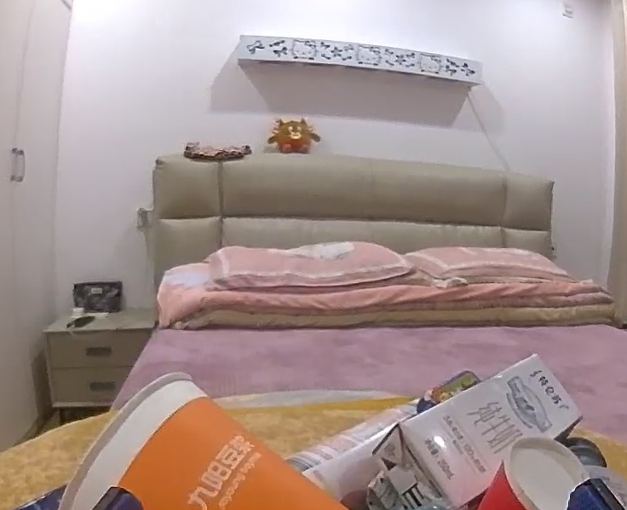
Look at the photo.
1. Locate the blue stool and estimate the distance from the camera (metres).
This photo doesn't show any blue stool.
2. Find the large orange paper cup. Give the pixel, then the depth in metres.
(232, 505), 0.19m
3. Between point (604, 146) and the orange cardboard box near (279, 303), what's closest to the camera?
I don't see any orange cardboard box in this image.
